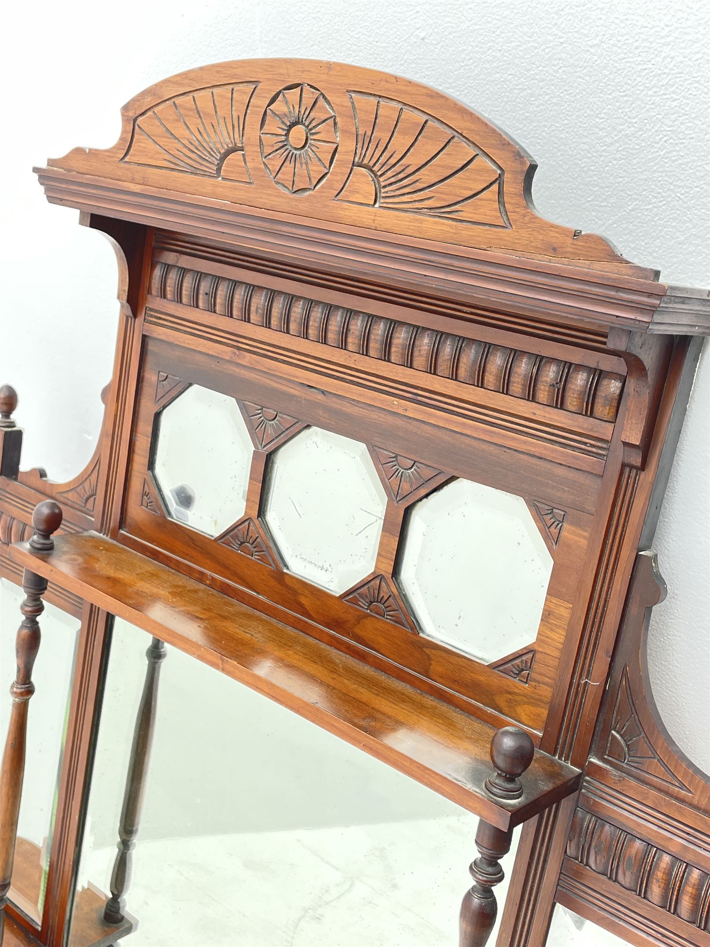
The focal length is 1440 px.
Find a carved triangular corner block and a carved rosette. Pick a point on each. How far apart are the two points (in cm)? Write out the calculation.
Carved triangular corner block: pixel (635, 741), depth: about 131.2 cm
Carved rosette: pixel (298, 137), depth: about 136.8 cm
Difference in the image plane: about 64.2 cm
Depth difference = 136.8 - 131.2 = 5.6 cm
Distance = sqrt(difference in the image plane^2 + depth difference^2) = sqrt(64.2^2 + 5.6^2) = 64.4 cm
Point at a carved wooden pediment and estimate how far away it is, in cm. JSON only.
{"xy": [338, 154], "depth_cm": 134.0}
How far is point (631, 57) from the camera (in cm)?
132.8
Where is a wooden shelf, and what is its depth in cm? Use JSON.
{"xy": [304, 674], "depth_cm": 141.9}
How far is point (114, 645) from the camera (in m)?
1.722
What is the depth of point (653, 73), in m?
1.315
